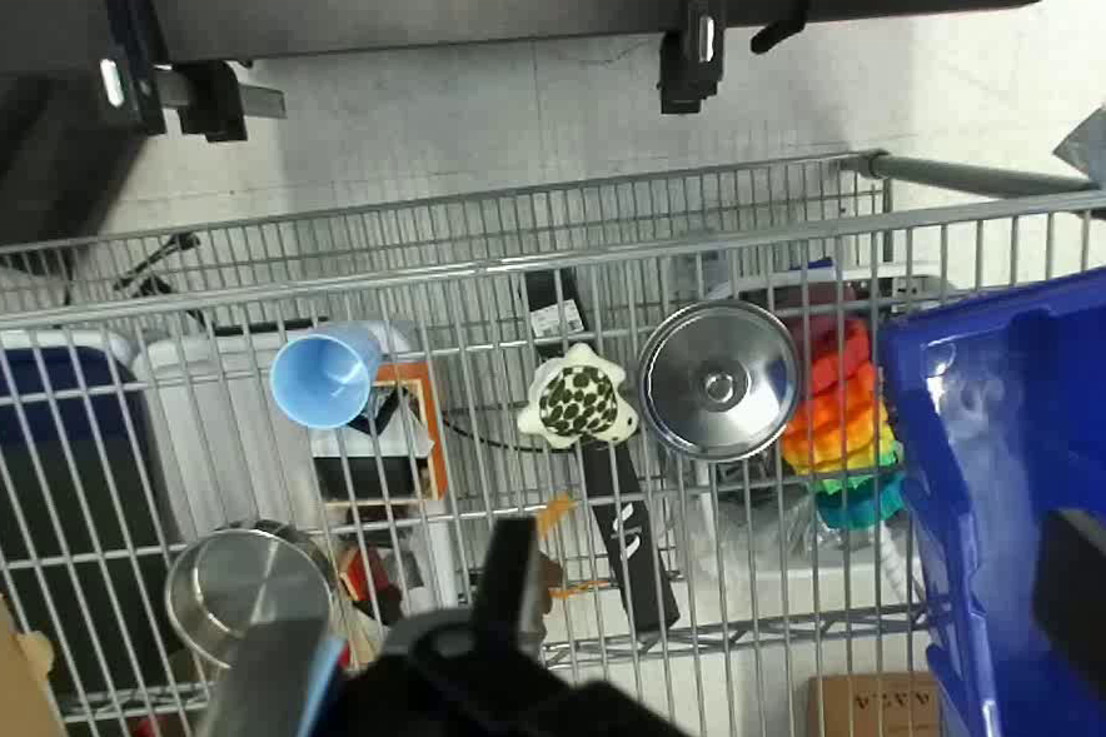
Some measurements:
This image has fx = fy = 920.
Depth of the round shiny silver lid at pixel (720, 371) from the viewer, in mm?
530 millimetres
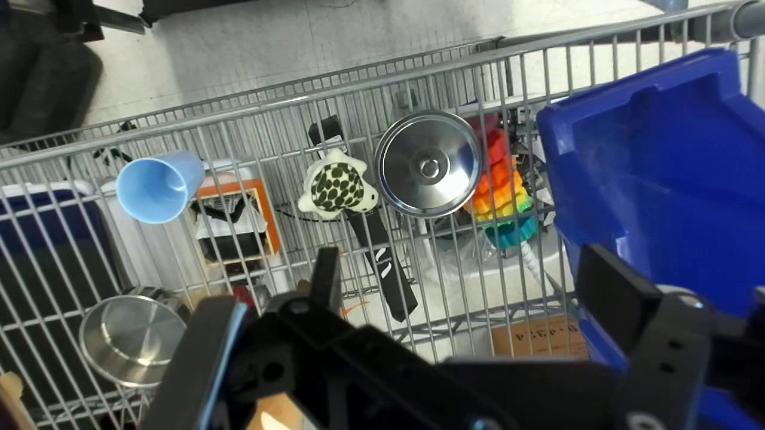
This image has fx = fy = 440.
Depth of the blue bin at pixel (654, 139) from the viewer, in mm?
377 millimetres
